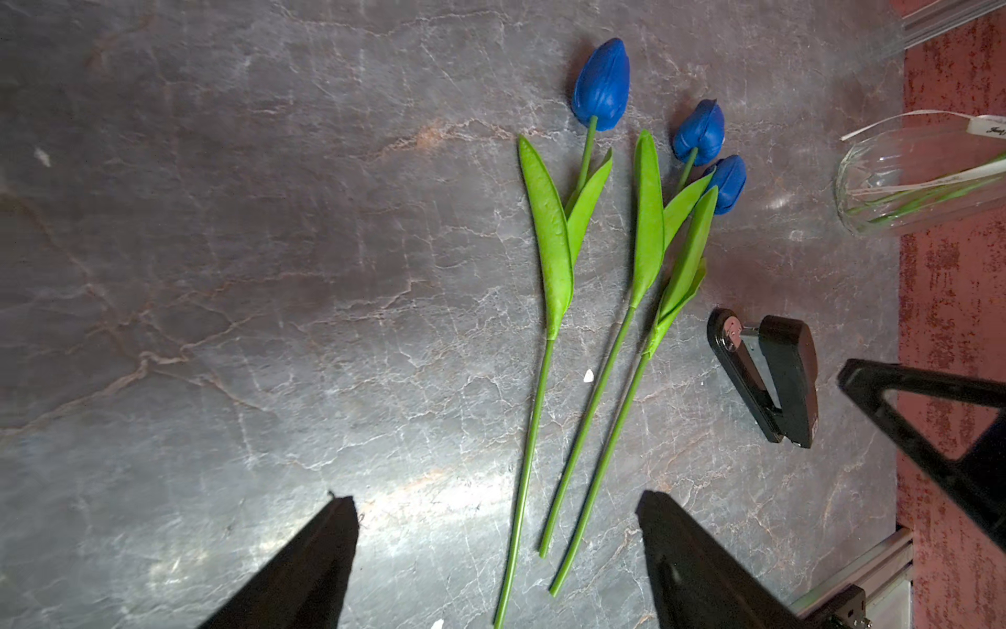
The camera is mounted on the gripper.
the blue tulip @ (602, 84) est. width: 31 millimetres.
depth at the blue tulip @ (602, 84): 207 millimetres.
